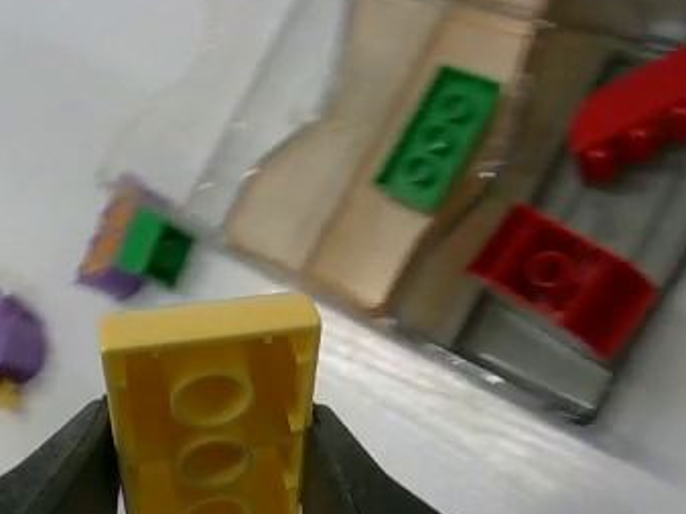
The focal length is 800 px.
If a tool sweeps the yellow brick located at (208,378) leftward in the camera image, does the yellow brick located at (208,378) get closer to the green brick located at (433,153)?
no
If this photo were turned upside down, which would then appear higher in it: the green brick located at (433,153) or the yellow brick located at (208,378)?
the yellow brick
Pushing it away from the image centre, which direction does the yellow brick located at (208,378) go: left or right?
left
